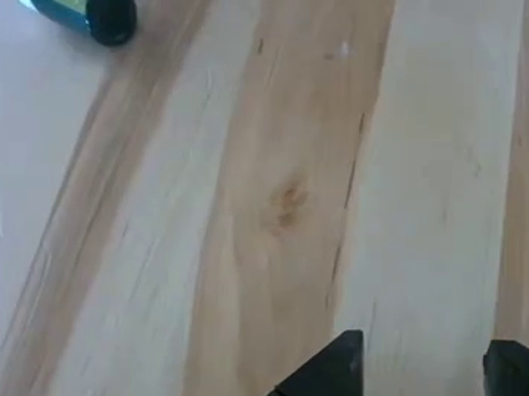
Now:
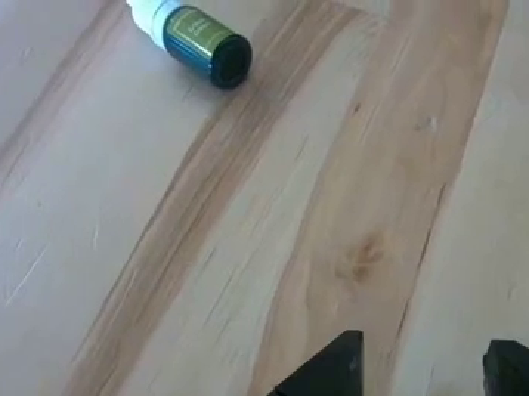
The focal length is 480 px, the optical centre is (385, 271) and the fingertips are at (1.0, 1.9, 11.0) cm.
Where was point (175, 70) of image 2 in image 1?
[55, 32]
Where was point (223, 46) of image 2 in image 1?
[95, 4]
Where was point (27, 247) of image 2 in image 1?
out of view
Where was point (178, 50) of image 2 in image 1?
[49, 11]
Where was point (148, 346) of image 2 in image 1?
[75, 331]
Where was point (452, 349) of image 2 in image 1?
[393, 283]
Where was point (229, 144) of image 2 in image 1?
[130, 103]
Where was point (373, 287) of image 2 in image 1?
[301, 232]
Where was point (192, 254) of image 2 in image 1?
[108, 226]
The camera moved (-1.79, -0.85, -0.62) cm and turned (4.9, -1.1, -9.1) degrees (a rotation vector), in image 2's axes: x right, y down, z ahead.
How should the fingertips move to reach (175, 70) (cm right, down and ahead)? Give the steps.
In image 1: (55, 32)
Lens distortion: small
Without the rotation = (55, 32) rotated by (-4.9, 1.1, 9.1) degrees = (118, 38)
Disparity in x = 118 - 175 = -57 px
Pixels from centre = 118 - 385 = -267 px
Depth = (focal length · move right - pixels from centre · move ahead) / disparity = (480 · (-1.79) - (-267) · (-0.62)) / (-57) = (-859.2 - 165.54) / (-57) = -1024.74 / (-57) = 18.0 cm
Right of the camera = (x - centre x) · depth / focal length = (175 - 385) · 18.0 / 480 = -7.9 cm
Down from the camera = (y - centre y) · depth / focal length = (70 - 271) · 18.0 / 480 = -7.5 cm
Offset = (right, down, depth) - fingertips = (-7.9, -7.5, 18.0) - (1.0, 1.9, 11.0) = (-8.9, -9.4, 7.0) cm
Would closing now pinch that exact spot? no
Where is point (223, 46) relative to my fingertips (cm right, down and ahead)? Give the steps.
In image 1: (95, 4)
Lens distortion: small
Without the rotation = (95, 4) rotated by (-4.9, 1.1, 9.1) degrees = (160, 19)
Disparity in x = 160 - 223 = -63 px
Pixels from centre = 160 - 385 = -225 px
Depth = (focal length · move right - pixels from centre · move ahead) / disparity = (480 · (-1.79) - (-225) · (-0.62)) / (-63) = (-859.2 - 139.5) / (-63) = -998.7 / (-63) = 15.9 cm
Right of the camera = (x - centre x) · depth / focal length = (223 - 385) · 15.9 / 480 = -5.4 cm
Down from the camera = (y - centre y) · depth / focal length = (46 - 271) · 15.9 / 480 = -7.5 cm
Offset = (right, down, depth) - fingertips = (-5.4, -7.5, 15.9) - (1.0, 1.9, 11.0) = (-6.4, -9.4, 4.9) cm
Would closing now pinch that exact spot? no
